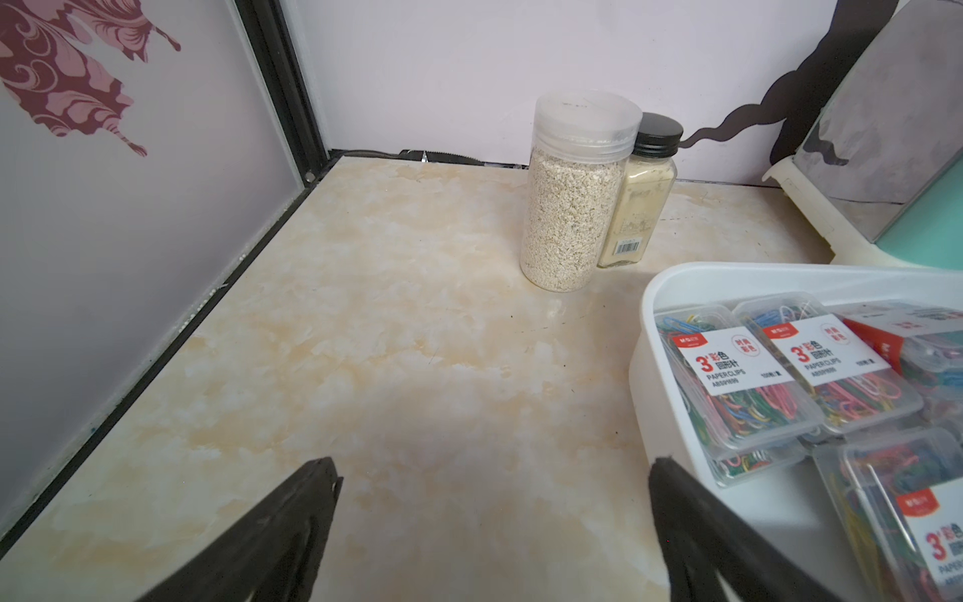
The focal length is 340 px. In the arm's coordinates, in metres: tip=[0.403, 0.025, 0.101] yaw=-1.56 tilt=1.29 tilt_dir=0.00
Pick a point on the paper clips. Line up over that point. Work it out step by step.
Paper clips: pixel (739, 376)
Where the gripper would land: (481, 555)
Error right in the picture ≈ 0.122 m
Error up in the picture ≈ 0.054 m
Picture right, in the arm's axes = (cos(yaw), sin(yaw)) = (cos(-1.56), sin(-1.56)) = (0.011, -1.000)
Picture up, in the arm's axes = (-sin(yaw), cos(yaw)) = (1.000, 0.011)
Move = error right × picture right + error up × picture up = 0.122 × (0.011, -1.000) + 0.054 × (1.000, 0.011) = (0.055, -0.121) m
Target = tip + move = (0.403, 0.025) + (0.055, -0.121) = (0.458, -0.096) m
Distance to move = √(0.055² + (-0.121)²) = 0.133 m
Lined up already (within 0.02 m)? 0.133 ≥ 0.02, so no
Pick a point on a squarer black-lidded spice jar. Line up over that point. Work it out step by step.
Squarer black-lidded spice jar: pixel (639, 209)
Where the gripper would land: (481, 555)
Error right in the picture ≈ 0.116 m
Error up in the picture ≈ 0.184 m
Picture right, in the arm's axes = (cos(yaw), sin(yaw)) = (cos(-1.56), sin(-1.56)) = (0.011, -1.000)
Picture up, in the arm's axes = (-sin(yaw), cos(yaw)) = (1.000, 0.011)
Move = error right × picture right + error up × picture up = 0.116 × (0.011, -1.000) + 0.184 × (1.000, 0.011) = (0.185, -0.114) m
Target = tip + move = (0.403, 0.025) + (0.185, -0.114) = (0.588, -0.089) m
Distance to move = √(0.185² + (-0.114)²) = 0.217 m
Lined up already (within 0.02 m)? 0.217 ≥ 0.02, so no
